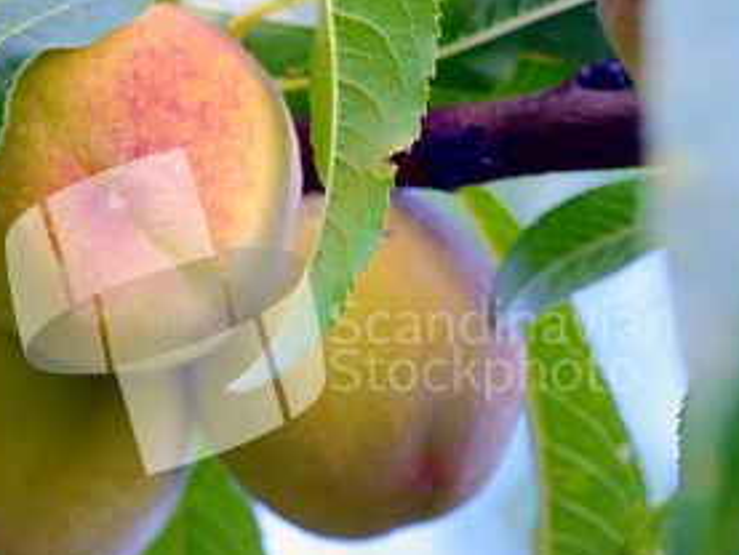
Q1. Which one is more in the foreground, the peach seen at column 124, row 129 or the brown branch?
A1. the peach

